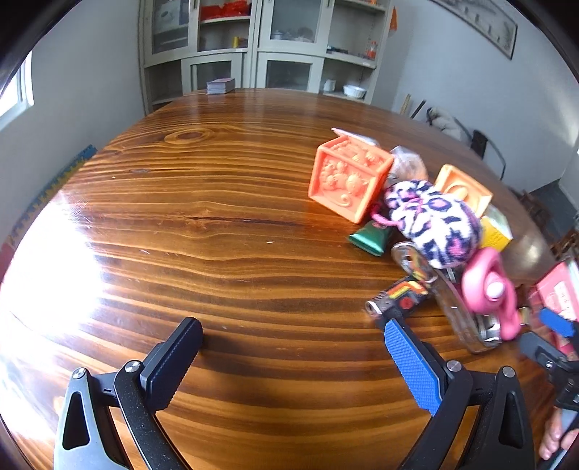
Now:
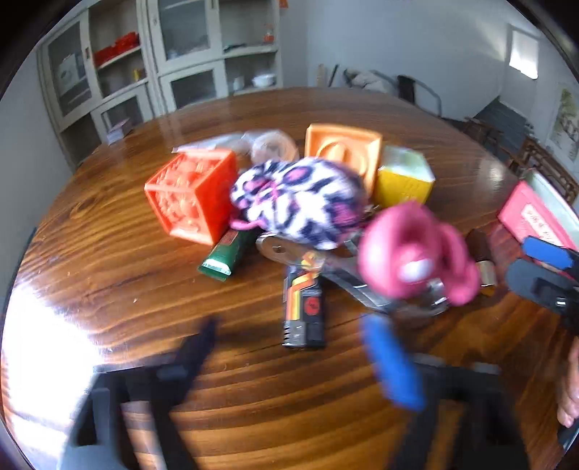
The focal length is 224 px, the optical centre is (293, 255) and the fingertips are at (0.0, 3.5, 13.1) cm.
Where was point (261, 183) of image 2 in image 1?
[411, 196]
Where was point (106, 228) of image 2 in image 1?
[220, 165]
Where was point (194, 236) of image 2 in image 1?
[338, 209]
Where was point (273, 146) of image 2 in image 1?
[413, 166]
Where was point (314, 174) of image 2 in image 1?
[450, 209]
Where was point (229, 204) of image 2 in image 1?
[380, 199]
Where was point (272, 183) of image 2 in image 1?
[420, 201]
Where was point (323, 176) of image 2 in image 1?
[456, 214]
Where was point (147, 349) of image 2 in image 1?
[282, 292]
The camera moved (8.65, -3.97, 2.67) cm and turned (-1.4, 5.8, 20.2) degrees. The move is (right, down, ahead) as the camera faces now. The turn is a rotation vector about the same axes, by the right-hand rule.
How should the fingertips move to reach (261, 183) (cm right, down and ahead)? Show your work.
Match in image 1: (411, 196)
Lens distortion: too large to triangulate
Estimated depth ≈ 13.6 cm
Right of the camera = (x − centre x) × depth ÷ focal length = (261 − 293) × 13.6 ÷ 224 = -1.9 cm
Down from the camera = (y − centre y) × depth ÷ focal length = (183 − 255) × 13.6 ÷ 224 = -4.4 cm
From the fingertips = (right, down, depth) − fingertips = (-1.9, -4.4, 13.6) − (0.0, 3.5, 13.1) = (-1.9, -7.9, 0.5) cm
Between the fingers? no
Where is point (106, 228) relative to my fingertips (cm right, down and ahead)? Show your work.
Match in image 1: (220, 165)
Lens distortion: too large to triangulate
Estimated depth ≈ 19.6 cm
Right of the camera ≈ -22.3 cm
Down from the camera ≈ -3.2 cm
From the fingertips = (right, down, depth) − fingertips = (-22.3, -3.2, 19.6) − (0.0, 3.5, 13.1) = (-22.3, -6.7, 6.5) cm
Between the fingers? no
